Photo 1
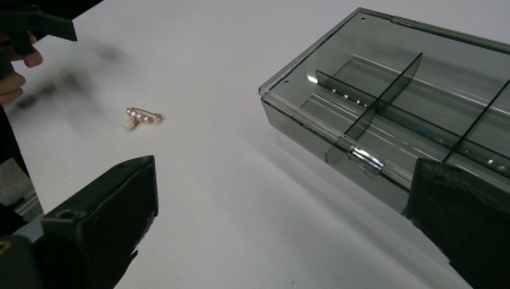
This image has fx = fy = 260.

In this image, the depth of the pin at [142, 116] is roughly 285 mm.
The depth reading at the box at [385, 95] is 214 mm.
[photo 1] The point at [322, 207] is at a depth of 188 mm.
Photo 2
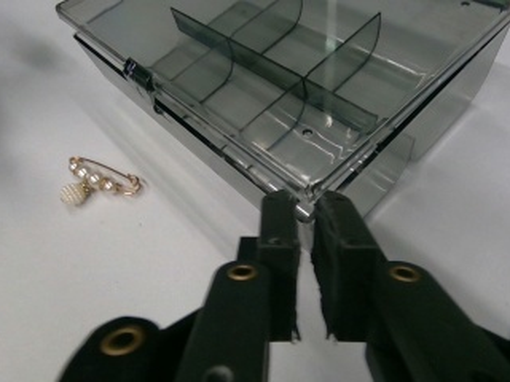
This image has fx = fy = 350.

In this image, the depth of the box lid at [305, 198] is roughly 97 mm.
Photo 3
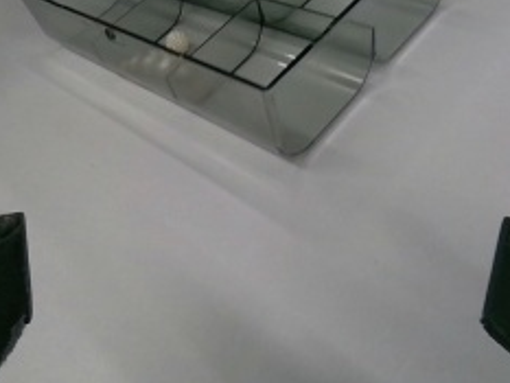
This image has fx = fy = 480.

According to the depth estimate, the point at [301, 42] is 232 mm from the camera.
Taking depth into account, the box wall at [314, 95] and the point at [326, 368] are 94 mm apart.
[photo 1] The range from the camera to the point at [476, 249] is 65 mm.
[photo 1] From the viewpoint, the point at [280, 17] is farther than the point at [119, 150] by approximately 53 mm.
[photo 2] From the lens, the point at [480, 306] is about 124 mm away.
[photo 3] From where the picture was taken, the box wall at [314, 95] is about 177 mm away.
